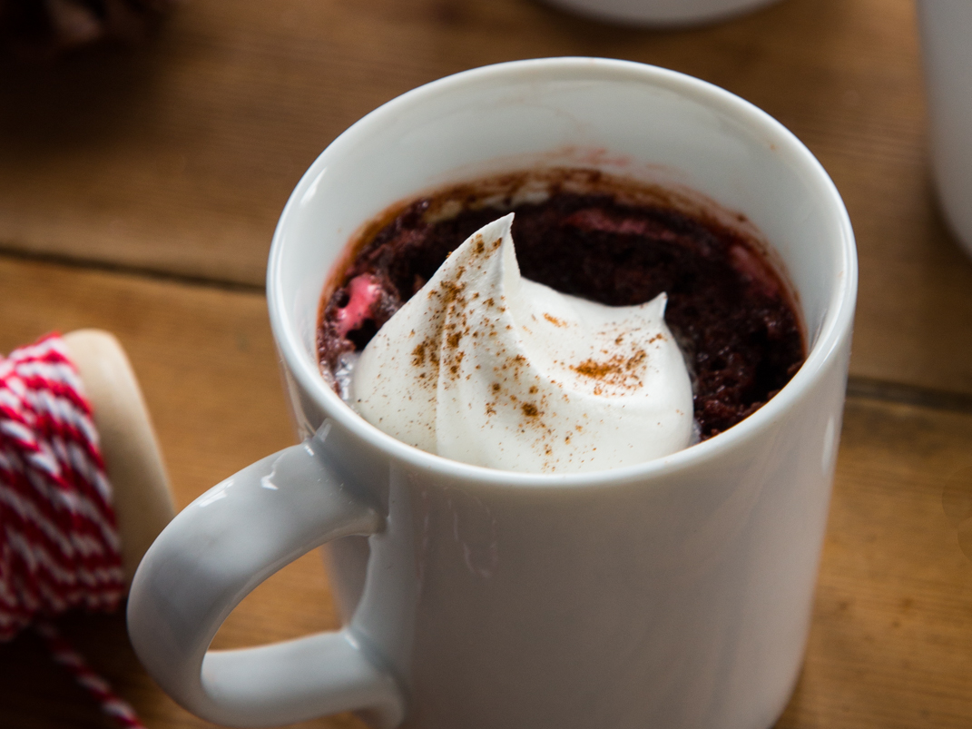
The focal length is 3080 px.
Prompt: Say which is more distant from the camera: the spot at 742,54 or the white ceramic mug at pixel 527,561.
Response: The spot at 742,54 is the more distant one.

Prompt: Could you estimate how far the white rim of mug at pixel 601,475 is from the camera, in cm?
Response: 38.9 cm or so.

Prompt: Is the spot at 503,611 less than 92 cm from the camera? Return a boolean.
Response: true

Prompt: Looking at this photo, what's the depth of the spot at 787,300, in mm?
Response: Approximately 437 mm.

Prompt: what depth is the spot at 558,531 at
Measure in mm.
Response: Around 392 mm.

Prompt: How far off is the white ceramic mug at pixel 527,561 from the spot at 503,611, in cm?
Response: 1.3 cm

